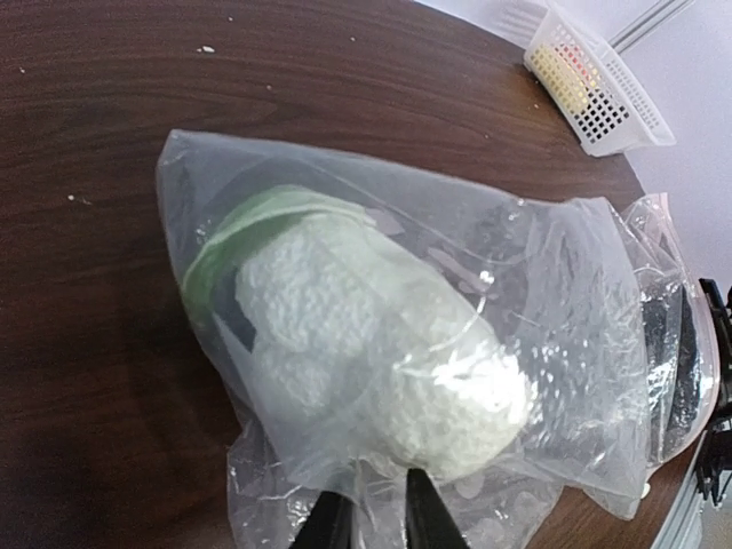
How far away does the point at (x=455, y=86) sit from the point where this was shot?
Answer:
I'd estimate 34.9cm.
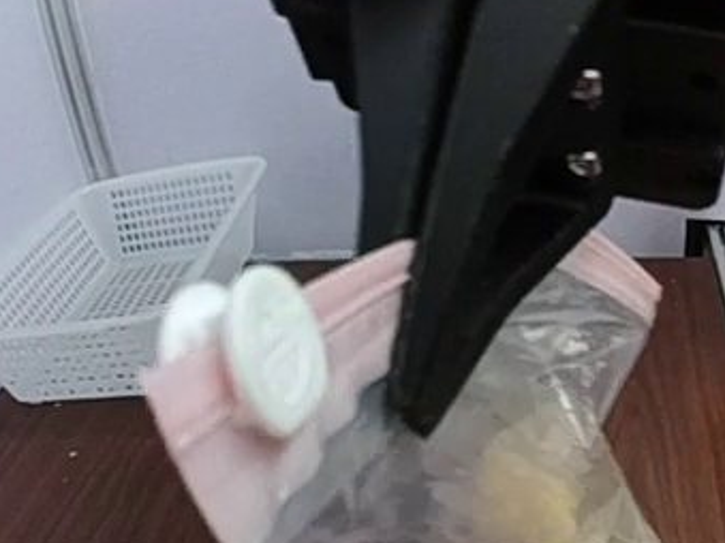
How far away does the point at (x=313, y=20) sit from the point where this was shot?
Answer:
I'd estimate 14.1cm.
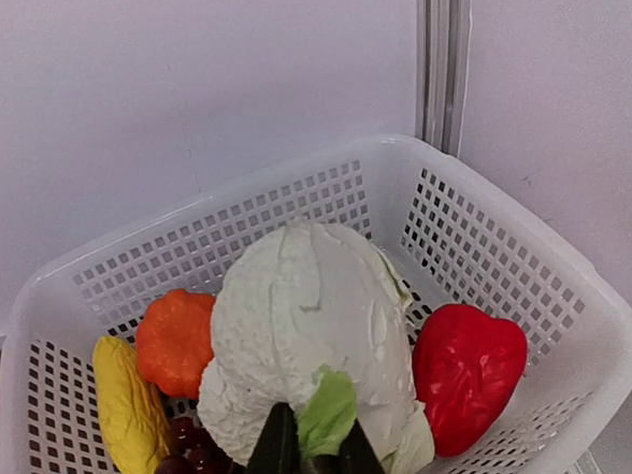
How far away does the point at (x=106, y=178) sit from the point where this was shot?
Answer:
I'd estimate 25.4cm.
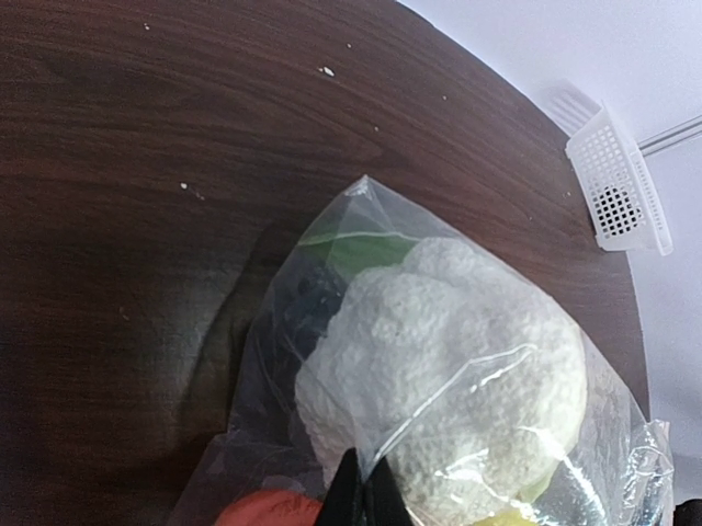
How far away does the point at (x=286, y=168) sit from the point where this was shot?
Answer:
I'd estimate 19.3cm.
